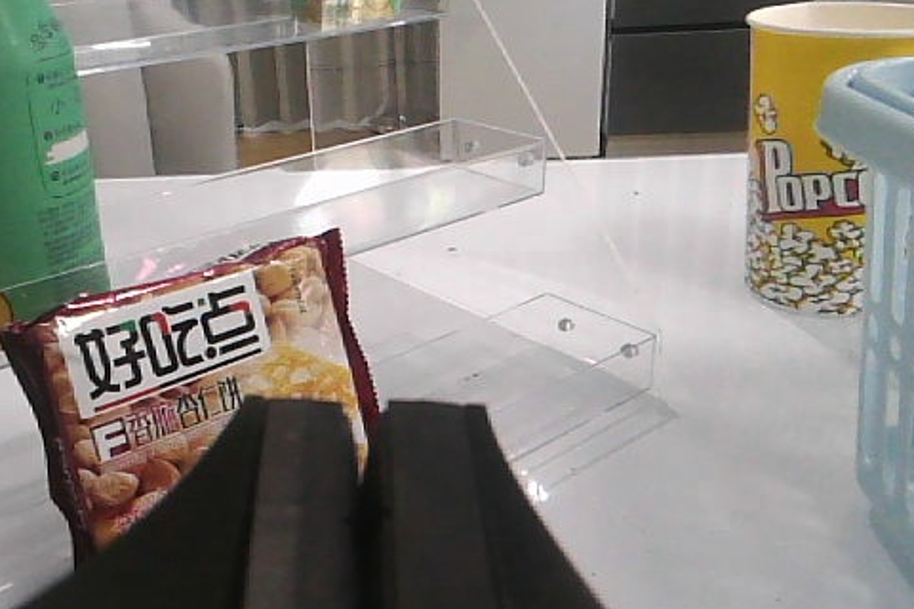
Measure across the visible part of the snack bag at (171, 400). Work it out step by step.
Real span ≈ 13.3 cm
Endpoints: (44, 442), (355, 340)
Span in pixels = √((355 - 44)² + (442 - 340)²) = 327 px
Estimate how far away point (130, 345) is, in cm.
34.3
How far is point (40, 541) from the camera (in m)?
0.414
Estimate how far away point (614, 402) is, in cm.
50.1
